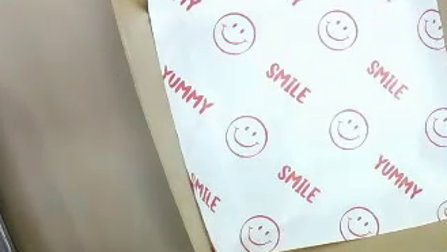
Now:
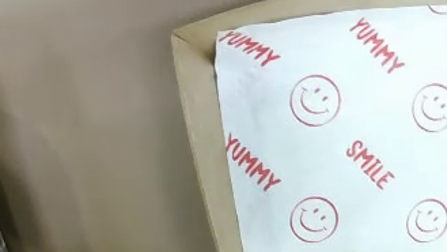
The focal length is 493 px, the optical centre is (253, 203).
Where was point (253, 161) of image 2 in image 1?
[187, 89]
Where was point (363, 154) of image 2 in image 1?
[281, 74]
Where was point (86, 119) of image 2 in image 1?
[49, 72]
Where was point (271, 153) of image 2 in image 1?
[202, 81]
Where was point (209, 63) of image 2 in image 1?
[144, 10]
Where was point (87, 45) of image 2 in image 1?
[47, 13]
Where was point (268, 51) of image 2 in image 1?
out of view
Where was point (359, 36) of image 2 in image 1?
out of view
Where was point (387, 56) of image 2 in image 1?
out of view
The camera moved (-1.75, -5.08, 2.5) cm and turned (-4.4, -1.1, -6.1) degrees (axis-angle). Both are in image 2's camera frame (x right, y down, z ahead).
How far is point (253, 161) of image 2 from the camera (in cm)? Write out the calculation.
In image 1: (187, 89)
Lens distortion: small
Without the rotation = (187, 89) rotated by (4.4, 1.1, 6.1) degrees = (210, 43)
Disparity in y = 43 − 161 = -118 px
Pixels from centre = 43 − 203 = -160 px
Depth = (focal length × move down − pixels from centre × move ahead) ÷ disparity = (493 × (-5.08) − (-160) × 2.5) ÷ (-118) = (-2504.44 − (-400)) ÷ (-118) = -2104.44 ÷ (-118) = 17.8 cm
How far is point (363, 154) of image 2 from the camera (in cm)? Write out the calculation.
In image 1: (281, 74)
Lens distortion: small
Without the rotation = (281, 74) rotated by (4.4, 1.1, 6.1) degrees = (307, 37)
Disparity in y = 37 − 154 = -117 px
Pixels from centre = 37 − 203 = -166 px
Depth = (focal length × move down − pixels from centre × move ahead) ÷ disparity = (493 × (-5.08) − (-166) × 2.5) ÷ (-117) = (-2504.44 − (-415)) ÷ (-117) = -2089.44 ÷ (-117) = 17.9 cm
